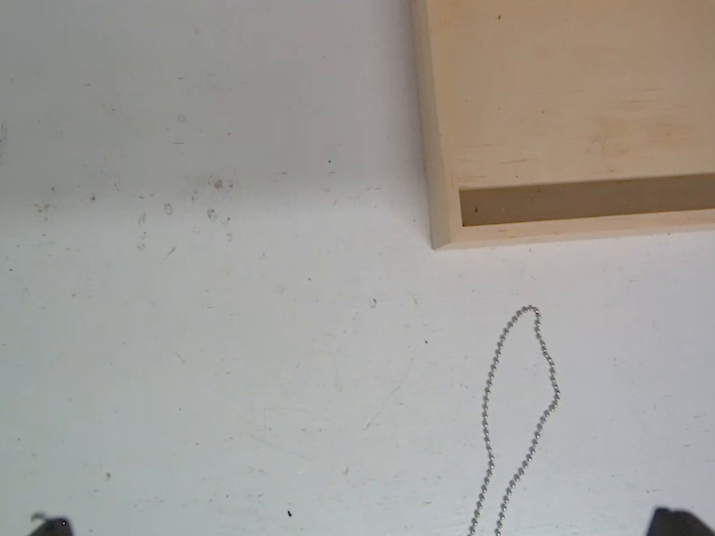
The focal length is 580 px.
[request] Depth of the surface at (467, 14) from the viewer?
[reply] 31.4 cm
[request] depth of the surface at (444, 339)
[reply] 30.2 cm
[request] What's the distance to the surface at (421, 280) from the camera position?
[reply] 30.4 cm
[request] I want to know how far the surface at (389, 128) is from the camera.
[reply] 30.8 cm
